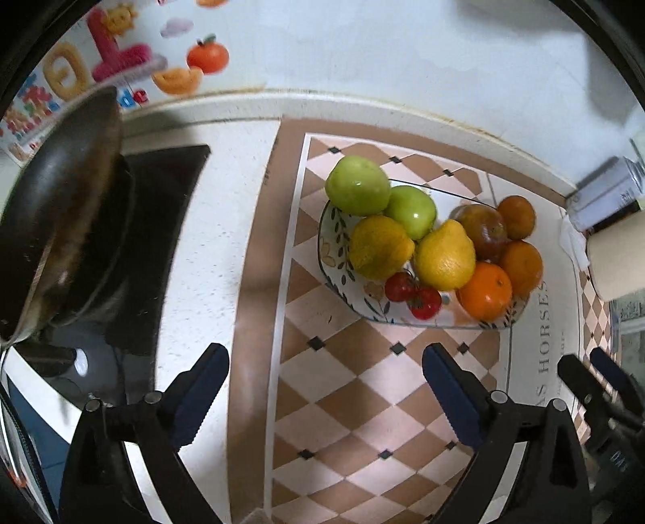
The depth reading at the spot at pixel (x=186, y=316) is 231 millimetres.
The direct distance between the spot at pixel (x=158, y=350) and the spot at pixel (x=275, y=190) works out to 227 millimetres.
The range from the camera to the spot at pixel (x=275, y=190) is 274 millimetres.
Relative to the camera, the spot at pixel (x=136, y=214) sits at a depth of 251 millimetres.
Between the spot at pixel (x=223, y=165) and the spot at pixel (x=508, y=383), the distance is 471 millimetres.
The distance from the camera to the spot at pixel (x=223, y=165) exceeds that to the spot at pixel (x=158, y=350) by 64 millimetres.
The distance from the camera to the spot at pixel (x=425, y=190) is 260 millimetres.
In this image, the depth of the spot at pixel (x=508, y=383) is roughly 231 millimetres.
